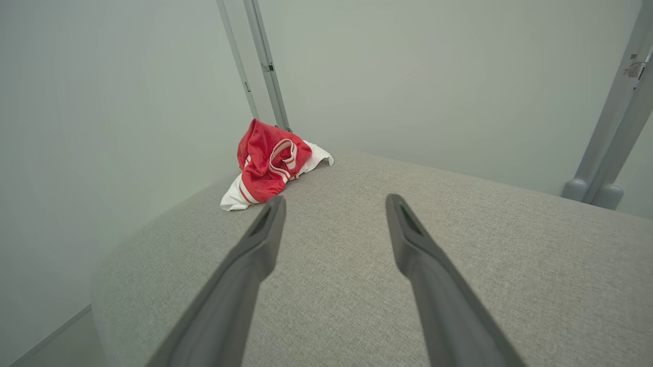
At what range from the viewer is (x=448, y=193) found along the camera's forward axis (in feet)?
1.162

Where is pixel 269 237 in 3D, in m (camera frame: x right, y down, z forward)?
(-0.020, 0.019, 0.088)

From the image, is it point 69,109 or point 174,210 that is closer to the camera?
point 174,210

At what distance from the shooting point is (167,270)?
12.94 inches

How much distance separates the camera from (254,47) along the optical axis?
878 millimetres

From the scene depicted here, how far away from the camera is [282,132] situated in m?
0.466

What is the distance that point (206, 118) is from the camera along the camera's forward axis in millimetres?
797

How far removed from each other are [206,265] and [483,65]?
63.7cm

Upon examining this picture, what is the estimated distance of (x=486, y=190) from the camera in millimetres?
354

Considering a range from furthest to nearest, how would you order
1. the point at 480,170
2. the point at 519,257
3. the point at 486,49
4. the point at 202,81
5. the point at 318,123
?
the point at 318,123, the point at 202,81, the point at 480,170, the point at 486,49, the point at 519,257

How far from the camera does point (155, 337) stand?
26.1 cm

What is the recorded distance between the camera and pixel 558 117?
484mm

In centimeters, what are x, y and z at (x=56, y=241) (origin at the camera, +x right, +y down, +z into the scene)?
(-63.6, 13.9, 56.3)

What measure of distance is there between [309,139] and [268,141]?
58.1cm

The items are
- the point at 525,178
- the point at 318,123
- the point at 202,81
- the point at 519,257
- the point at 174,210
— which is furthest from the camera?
the point at 318,123

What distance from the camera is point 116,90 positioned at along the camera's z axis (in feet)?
1.967

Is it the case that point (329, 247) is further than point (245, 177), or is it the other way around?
point (245, 177)

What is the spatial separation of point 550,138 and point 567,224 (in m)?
0.333

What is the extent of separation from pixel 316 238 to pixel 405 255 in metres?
0.240

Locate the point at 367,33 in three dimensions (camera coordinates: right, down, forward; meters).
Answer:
(0.108, -0.387, 0.643)

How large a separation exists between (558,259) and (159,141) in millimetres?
859

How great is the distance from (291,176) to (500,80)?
0.480m

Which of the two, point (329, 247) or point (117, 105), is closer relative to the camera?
point (329, 247)
